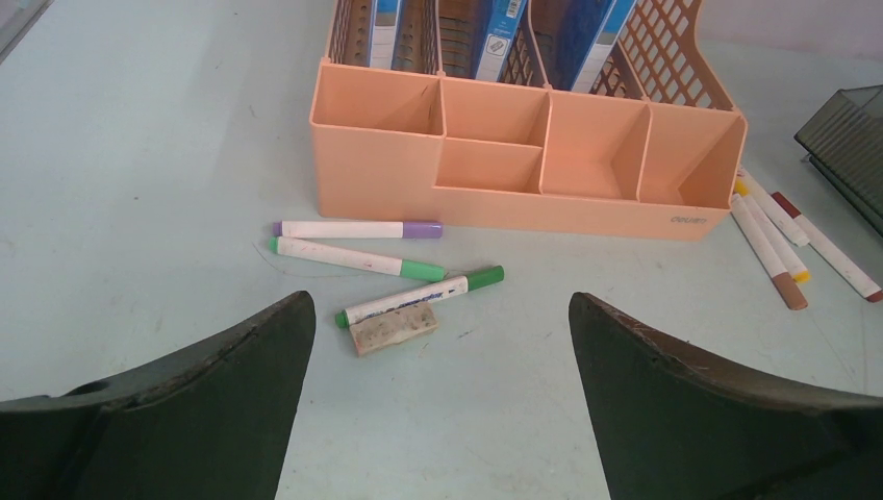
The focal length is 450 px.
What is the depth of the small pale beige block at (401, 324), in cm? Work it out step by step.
Actual size ≈ 5.3 cm
Opposite edges: (354, 340), (433, 314)
Size in pixels = √((433 − 354)² + (340 − 314)²) = 83 px
Distance = focal length × actual size ÷ size in pixels = 450 × 5.3 ÷ 83 = 28.7 cm
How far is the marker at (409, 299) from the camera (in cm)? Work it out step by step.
Actual size ≈ 12.2 cm
Opposite edges: (335, 321), (503, 272)
Size in pixels = √((503 − 335)² + (321 − 272)²) = 175 px
Distance = focal length × actual size ÷ size in pixels = 450 × 12.2 ÷ 175 = 31.4 cm
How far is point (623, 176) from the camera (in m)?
0.366
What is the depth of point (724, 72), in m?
0.568
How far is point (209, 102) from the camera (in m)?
0.389
